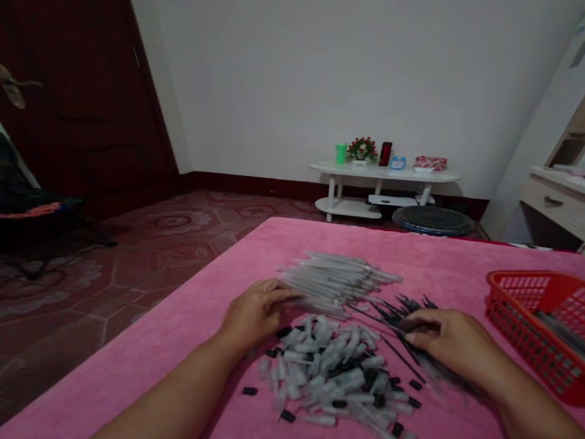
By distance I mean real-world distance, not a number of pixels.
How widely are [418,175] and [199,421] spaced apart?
76.29 inches

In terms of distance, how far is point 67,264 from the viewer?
158.7 cm

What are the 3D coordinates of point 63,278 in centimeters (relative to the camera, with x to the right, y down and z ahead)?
(-111.6, 39.0, 147.3)

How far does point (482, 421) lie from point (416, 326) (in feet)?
0.416

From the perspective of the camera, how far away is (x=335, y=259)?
50.9cm

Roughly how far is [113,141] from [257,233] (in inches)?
79.48

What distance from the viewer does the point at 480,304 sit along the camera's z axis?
0.402 metres

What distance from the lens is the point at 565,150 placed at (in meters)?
1.102

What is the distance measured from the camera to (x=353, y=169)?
75.33 inches

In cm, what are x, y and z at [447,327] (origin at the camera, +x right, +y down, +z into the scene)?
(16.4, 15.0, 25.6)

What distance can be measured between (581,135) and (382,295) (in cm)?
143.5

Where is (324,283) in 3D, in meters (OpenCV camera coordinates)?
(0.054, 0.142, 0.437)

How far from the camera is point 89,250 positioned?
70.82 inches

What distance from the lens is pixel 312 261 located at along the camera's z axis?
49.8 centimetres

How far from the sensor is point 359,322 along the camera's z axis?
38.1cm

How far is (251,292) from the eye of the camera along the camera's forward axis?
0.353 m

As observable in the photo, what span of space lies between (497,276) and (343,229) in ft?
1.295
